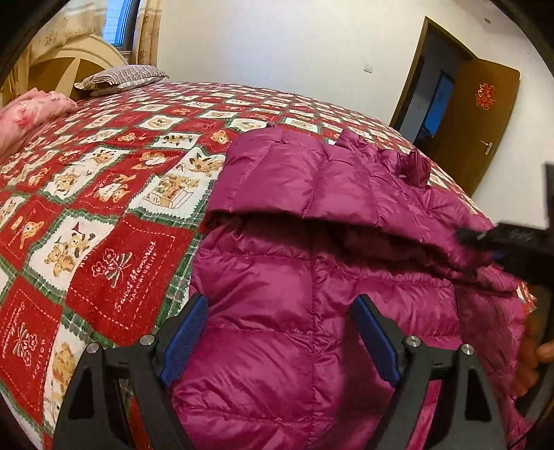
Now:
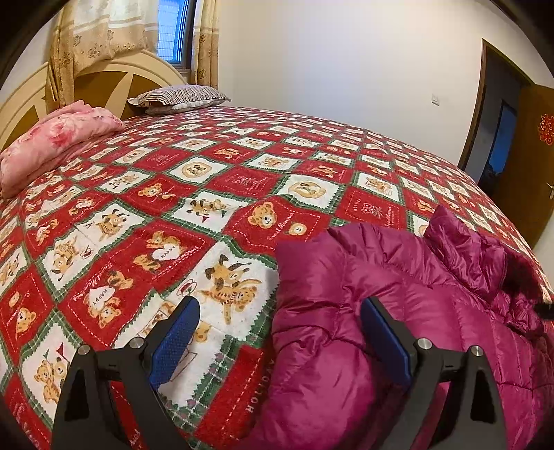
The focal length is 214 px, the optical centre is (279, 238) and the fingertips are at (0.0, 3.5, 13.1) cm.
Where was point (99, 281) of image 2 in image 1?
[106, 183]
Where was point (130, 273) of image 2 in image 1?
[131, 173]
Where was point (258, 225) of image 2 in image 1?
[217, 141]
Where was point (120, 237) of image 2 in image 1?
[115, 161]
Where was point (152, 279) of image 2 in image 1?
[150, 172]
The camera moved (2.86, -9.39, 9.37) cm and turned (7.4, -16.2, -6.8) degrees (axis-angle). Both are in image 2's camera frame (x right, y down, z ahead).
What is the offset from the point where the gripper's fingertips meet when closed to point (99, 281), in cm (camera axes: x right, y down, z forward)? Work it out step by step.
In image 1: (106, 183)
Lens distortion: significant, but it mostly cancels in the depth
Corrected for the turn = (106, 183) rotated by (-7.4, 16.2, 6.8) degrees = (197, 205)
Shift in x = 197 - 99 = 98 px
Pixels from centre = 197 - 279 = -82 px
Depth = (focal length * move right - pixels from centre * move ahead) / shift = (214 * 2.86 - (-82) * 9.37) / 98 = (612.04 - (-768.34)) / 98 = 1380.38 / 98 = 14.1 cm
Right of the camera ≈ -16.5 cm
Down from the camera ≈ 4.0 cm
Offset = (right, down, depth) - fingertips = (-16.5, 4.0, 14.1) - (0.0, 3.5, 13.1) = (-16.5, 0.5, 1.0) cm
Between the fingers? no
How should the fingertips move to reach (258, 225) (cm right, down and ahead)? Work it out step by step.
In image 1: (217, 141)
Lens distortion: too large to triangulate
Depth by eye ≈ 21.1 cm
Right of the camera = (x - centre x) * depth / focal length = (258 - 279) * 21.1 / 214 = -2.1 cm
Down from the camera = (y - centre y) * depth / focal length = (225 - 238) * 21.1 / 214 = -1.3 cm
Offset = (right, down, depth) - fingertips = (-2.1, -1.3, 21.1) - (0.0, 3.5, 13.1) = (-2.1, -4.8, 8.0) cm
Between the fingers? no
